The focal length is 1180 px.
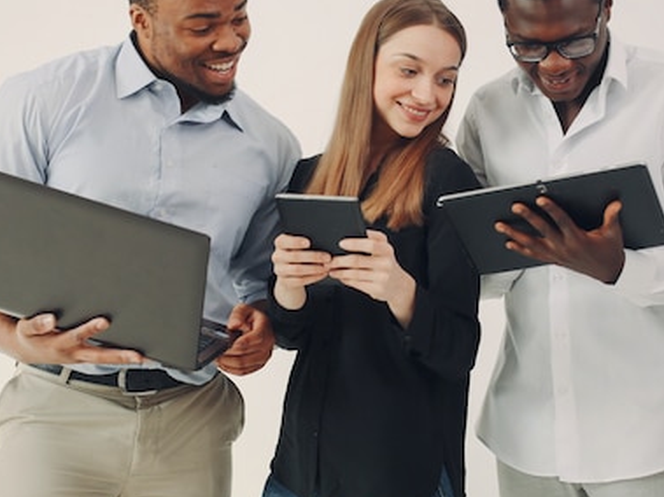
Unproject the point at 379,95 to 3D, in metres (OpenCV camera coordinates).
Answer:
(0.09, -0.28, 2.14)

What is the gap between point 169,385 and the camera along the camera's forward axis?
7.69ft

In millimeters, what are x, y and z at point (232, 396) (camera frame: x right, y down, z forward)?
(-208, 309, 2482)

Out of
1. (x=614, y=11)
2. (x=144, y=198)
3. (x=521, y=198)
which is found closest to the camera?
(x=521, y=198)

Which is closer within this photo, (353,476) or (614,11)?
(353,476)

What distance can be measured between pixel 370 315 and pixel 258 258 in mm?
410

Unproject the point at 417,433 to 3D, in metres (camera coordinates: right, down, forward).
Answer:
(0.15, 0.32, 2.07)

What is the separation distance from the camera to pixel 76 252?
6.60ft

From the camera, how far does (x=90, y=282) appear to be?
2.03 m

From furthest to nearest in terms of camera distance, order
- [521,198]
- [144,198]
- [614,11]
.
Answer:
[614,11] > [144,198] > [521,198]

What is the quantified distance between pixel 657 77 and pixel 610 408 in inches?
24.4

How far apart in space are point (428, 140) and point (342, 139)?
16cm

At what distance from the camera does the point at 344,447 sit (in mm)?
2071

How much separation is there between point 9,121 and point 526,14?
0.99m

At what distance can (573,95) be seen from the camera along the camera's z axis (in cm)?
217

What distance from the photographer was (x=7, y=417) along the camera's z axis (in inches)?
92.2

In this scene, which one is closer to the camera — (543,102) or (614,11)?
(543,102)

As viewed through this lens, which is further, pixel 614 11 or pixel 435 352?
pixel 614 11

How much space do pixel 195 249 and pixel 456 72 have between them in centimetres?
59

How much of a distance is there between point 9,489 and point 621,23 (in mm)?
2489

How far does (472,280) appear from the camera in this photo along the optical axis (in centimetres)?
206

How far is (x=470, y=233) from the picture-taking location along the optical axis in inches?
78.9

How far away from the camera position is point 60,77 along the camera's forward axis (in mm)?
2291
